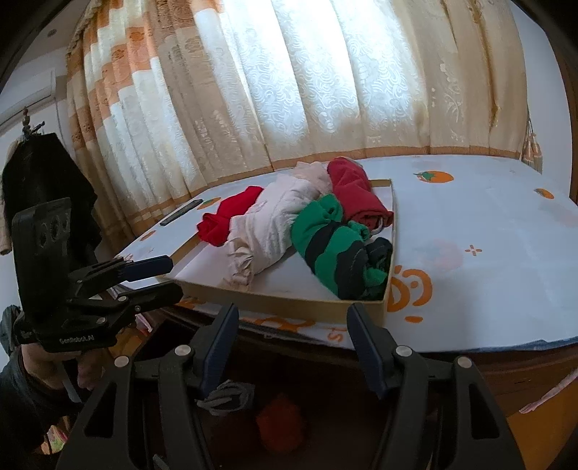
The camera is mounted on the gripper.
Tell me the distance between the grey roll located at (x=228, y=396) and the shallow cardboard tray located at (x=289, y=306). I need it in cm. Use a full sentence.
Measured point to point, the grey roll located at (x=228, y=396) and the shallow cardboard tray located at (x=289, y=306) are 22 centimeters apart.
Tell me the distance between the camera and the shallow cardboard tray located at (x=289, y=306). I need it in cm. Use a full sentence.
The range from the camera to the shallow cardboard tray located at (x=289, y=306) is 18 centimeters.
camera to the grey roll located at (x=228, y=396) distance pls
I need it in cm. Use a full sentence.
Looking through the camera, the grey roll located at (x=228, y=396) is about 27 centimeters away.
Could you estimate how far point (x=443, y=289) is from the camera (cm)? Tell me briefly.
The picture puts point (x=443, y=289) at a depth of 16 centimeters.
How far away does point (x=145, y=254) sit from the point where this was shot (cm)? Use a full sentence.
The estimated depth of point (x=145, y=254) from the camera is 42 centimeters.
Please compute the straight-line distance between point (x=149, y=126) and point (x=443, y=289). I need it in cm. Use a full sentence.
A straight line from point (x=149, y=126) to point (x=443, y=289) would be 114 centimeters long.
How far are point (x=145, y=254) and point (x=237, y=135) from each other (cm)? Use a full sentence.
Point (x=237, y=135) lies at a distance from point (x=145, y=254) of about 51 centimeters.
